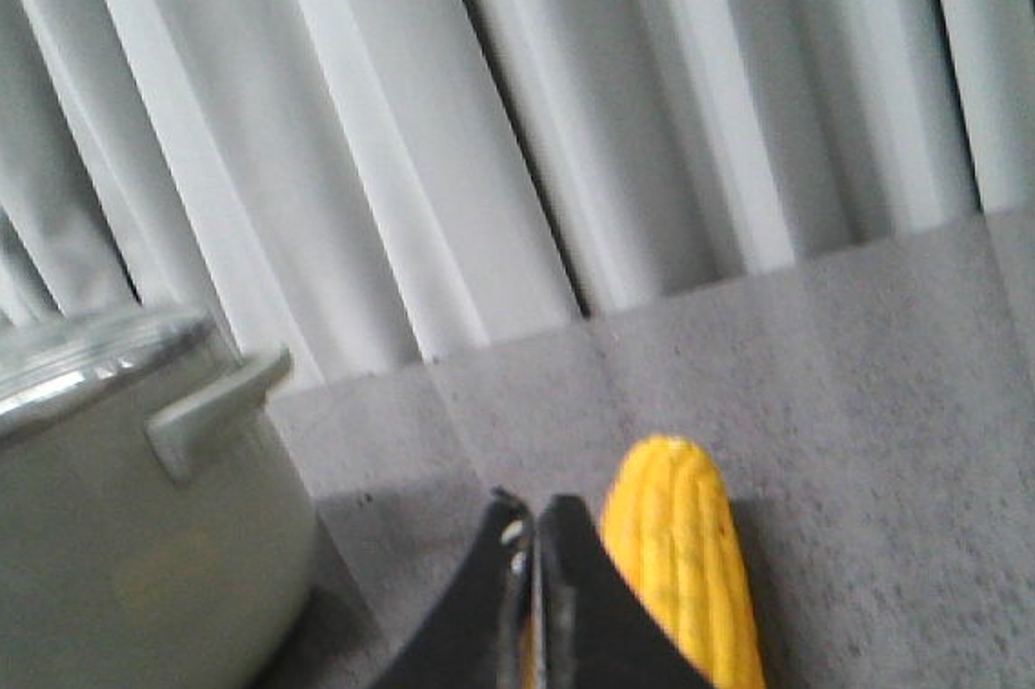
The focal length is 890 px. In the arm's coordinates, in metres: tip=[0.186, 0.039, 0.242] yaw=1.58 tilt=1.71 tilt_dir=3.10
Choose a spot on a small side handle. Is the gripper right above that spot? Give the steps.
Small side handle: at (211, 408)
Where the gripper would land: below the picture
Error right in the picture ≈ -0.123 m
Error up in the picture ≈ 0.210 m
Picture right, in the arm's axes = (cos(yaw), sin(yaw)) = (cos(1.58), sin(1.58)) = (-0.009, 1.000)
Picture up, in the arm's axes = (-sin(yaw), cos(yaw)) = (-1.000, -0.009)
Move = error right × picture right + error up × picture up = -0.123 × (-0.009, 1.000) + 0.210 × (-1.000, -0.009) = (-0.209, -0.125) m
Target = tip + move = (0.186, 0.039) + (-0.209, -0.125) = (-0.023, -0.086) m
Length of the move = √((-0.209)² + (-0.125)²) = 0.244 m
Lined up (within 0.02 m)? 0.244 ≥ 0.02, so no
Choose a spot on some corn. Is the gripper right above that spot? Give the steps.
Corn: at (684, 562)
Where the gripper would land: below the picture
Error right in the picture ≈ 0.019 m
Error up in the picture ≈ 0.133 m
Picture right, in the arm's axes = (cos(yaw), sin(yaw)) = (cos(1.58), sin(1.58)) = (-0.009, 1.000)
Picture up, in the arm's axes = (-sin(yaw), cos(yaw)) = (-1.000, -0.009)
Move = error right × picture right + error up × picture up = 0.019 × (-0.009, 1.000) + 0.133 × (-1.000, -0.009) = (-0.133, 0.018) m
Target = tip + move = (0.186, 0.039) + (-0.133, 0.018) = (0.053, 0.057) m
Length of the move = √((-0.133)² + 0.018²) = 0.134 m
Lined up (within 0.02 m)? 0.134 ≥ 0.02, so no
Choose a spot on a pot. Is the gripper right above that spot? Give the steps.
Pot: at (102, 573)
Where the gripper would land: below the picture
Error right in the picture ≈ -0.169 m
Error up in the picture ≈ 0.179 m
Picture right, in the arm's axes = (cos(yaw), sin(yaw)) = (cos(1.58), sin(1.58)) = (-0.009, 1.000)
Picture up, in the arm's axes = (-sin(yaw), cos(yaw)) = (-1.000, -0.009)
Move = error right × picture right + error up × picture up = -0.169 × (-0.009, 1.000) + 0.179 × (-1.000, -0.009) = (-0.177, -0.171) m
Target = tip + move = (0.186, 0.039) + (-0.177, -0.171) = (0.009, -0.132) m
Length of the move = √((-0.177)² + (-0.171)²) = 0.246 m
Lined up (within 0.02 m)? 0.246 ≥ 0.02, so no
